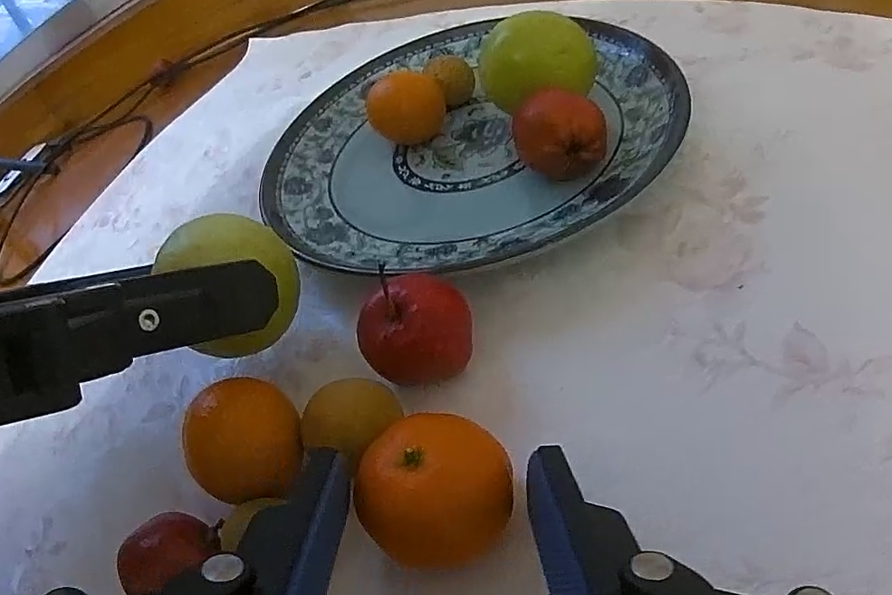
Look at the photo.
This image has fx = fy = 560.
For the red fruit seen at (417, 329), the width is 3.0 cm.
